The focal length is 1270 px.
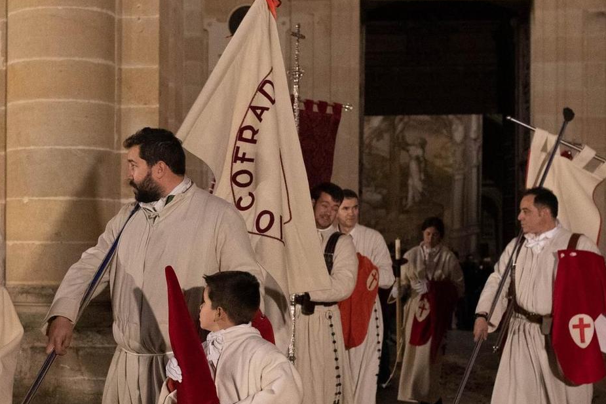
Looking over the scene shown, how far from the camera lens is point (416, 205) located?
33.0 metres

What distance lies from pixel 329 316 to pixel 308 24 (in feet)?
26.2

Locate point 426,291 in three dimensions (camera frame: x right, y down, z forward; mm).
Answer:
(1004, 733, 10393)

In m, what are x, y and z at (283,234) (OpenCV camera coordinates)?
(-0.09, 0.15, 5.83)

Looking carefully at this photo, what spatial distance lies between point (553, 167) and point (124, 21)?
381 centimetres

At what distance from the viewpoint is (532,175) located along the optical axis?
799 centimetres

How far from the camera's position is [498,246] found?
2042cm

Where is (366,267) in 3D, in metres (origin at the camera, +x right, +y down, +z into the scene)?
(0.42, 0.43, 8.36)

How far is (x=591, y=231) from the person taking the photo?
7.78m

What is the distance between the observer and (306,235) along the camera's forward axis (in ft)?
19.2

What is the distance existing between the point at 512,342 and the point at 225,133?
7.42 ft

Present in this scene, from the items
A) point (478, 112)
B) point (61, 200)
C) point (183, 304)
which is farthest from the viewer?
point (478, 112)

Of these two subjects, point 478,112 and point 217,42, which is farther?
point 478,112

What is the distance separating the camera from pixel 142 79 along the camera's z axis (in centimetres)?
1003

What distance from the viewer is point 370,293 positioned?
8.39 meters

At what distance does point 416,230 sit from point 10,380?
28964mm

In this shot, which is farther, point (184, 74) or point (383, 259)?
point (184, 74)

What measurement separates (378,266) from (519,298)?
5.69 ft

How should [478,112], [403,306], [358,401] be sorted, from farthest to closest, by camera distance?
[478,112]
[403,306]
[358,401]

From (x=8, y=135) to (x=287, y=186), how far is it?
185 inches

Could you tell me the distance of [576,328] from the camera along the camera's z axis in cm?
673

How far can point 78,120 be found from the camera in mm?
9677

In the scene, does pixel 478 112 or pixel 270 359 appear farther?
pixel 478 112
